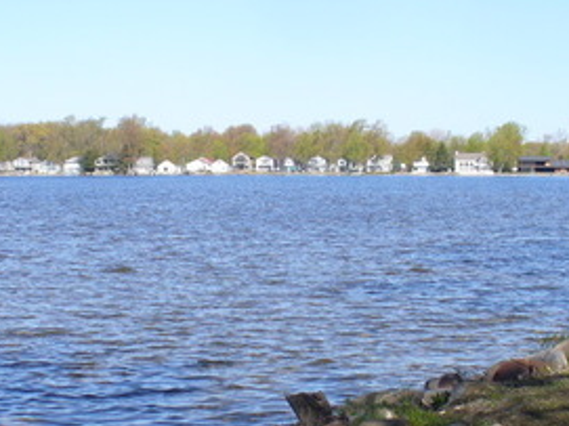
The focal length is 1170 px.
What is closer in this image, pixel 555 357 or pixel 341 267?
pixel 555 357

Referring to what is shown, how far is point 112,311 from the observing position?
2334 cm

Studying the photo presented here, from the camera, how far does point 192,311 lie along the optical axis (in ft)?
76.1

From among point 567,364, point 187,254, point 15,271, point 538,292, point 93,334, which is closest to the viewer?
point 567,364

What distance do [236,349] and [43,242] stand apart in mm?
28116

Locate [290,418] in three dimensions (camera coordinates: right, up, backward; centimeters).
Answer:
(7, -242, -1369)

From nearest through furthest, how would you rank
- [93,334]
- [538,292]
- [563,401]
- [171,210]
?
[563,401] → [93,334] → [538,292] → [171,210]

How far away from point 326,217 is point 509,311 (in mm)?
44500

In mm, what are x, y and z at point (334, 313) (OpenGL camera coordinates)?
(977, -1954, -22651)

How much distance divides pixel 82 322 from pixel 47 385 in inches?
244

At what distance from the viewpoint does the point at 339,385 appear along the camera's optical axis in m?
15.5

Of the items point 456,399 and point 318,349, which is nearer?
point 456,399

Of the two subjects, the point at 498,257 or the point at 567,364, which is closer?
the point at 567,364

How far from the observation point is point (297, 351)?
714 inches

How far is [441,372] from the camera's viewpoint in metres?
16.1

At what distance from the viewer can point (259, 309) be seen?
76.9ft

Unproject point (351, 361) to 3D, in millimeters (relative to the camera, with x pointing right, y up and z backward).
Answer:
(989, -2196, -17179)

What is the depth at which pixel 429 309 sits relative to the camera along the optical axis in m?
23.2

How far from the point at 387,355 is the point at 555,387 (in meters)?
7.04

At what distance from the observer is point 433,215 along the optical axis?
69.2 metres

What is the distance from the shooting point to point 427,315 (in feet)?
72.9

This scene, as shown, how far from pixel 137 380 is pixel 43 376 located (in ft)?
4.48

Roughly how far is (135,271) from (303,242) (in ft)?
43.0
